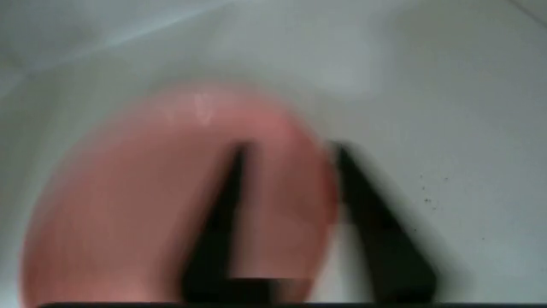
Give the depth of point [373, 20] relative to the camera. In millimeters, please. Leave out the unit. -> 215
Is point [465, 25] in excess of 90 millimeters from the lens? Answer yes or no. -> Yes.
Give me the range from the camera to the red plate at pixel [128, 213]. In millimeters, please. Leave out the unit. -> 181
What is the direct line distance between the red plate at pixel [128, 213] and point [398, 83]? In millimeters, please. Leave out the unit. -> 211
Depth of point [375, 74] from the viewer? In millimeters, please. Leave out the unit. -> 209
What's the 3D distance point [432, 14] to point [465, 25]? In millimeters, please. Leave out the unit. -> 24
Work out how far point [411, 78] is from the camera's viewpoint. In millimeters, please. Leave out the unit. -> 204
